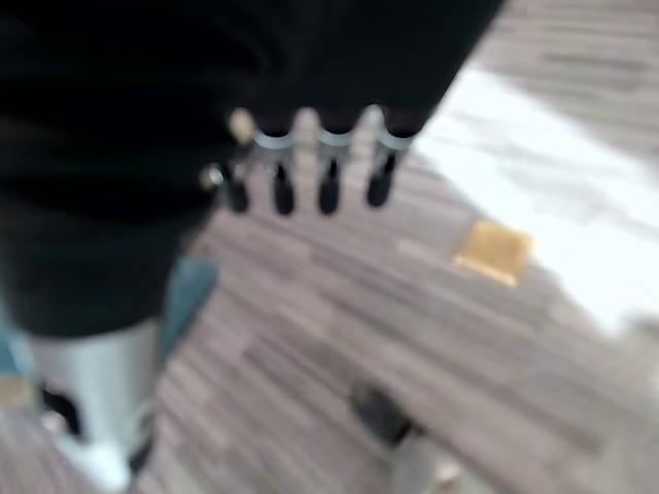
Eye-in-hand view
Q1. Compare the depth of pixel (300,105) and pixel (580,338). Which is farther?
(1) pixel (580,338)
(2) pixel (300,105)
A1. (1) pixel (580,338)

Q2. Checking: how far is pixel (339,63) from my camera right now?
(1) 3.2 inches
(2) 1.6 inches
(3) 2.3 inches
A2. (1) 3.2 inches

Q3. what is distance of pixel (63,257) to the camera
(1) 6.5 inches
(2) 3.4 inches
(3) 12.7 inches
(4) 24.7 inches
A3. (2) 3.4 inches

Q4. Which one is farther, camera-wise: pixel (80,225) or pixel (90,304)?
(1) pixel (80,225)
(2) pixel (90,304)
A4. (2) pixel (90,304)

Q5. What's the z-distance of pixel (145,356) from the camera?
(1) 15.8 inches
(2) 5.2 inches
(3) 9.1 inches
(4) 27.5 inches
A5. (2) 5.2 inches

